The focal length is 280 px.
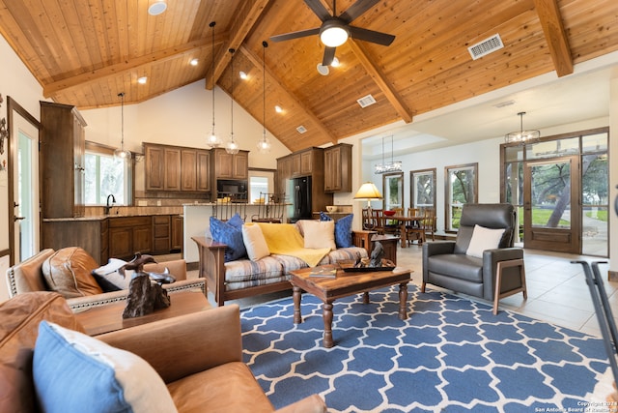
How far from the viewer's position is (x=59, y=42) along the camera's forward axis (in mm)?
3193

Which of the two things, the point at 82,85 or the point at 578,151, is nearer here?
the point at 82,85

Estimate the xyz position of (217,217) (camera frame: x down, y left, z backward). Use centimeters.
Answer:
(18, 150, -455)

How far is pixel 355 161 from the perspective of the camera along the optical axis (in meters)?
6.51

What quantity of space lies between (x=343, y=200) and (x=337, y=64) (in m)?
3.18

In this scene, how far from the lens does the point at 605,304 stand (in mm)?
713

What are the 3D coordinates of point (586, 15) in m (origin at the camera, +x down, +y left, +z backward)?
(-2.05, -2.99, -2.97)

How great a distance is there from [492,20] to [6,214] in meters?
5.78

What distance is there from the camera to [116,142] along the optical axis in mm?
5934

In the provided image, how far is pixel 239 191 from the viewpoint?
7.29 m

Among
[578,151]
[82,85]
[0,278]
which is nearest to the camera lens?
[0,278]

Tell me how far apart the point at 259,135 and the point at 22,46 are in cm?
530

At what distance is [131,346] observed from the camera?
3.31ft

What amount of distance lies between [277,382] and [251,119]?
24.0 feet

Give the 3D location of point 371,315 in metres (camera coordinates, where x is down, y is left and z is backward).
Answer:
(1.02, -0.58, -2.59)

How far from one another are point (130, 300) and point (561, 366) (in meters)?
2.63

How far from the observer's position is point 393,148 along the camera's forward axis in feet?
28.2

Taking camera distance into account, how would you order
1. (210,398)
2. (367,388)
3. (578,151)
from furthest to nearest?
(578,151)
(367,388)
(210,398)

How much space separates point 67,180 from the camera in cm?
378

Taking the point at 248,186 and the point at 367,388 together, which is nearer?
the point at 367,388

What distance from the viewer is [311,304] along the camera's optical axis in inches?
115

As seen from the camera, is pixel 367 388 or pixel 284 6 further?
pixel 284 6

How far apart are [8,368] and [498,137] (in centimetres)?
853
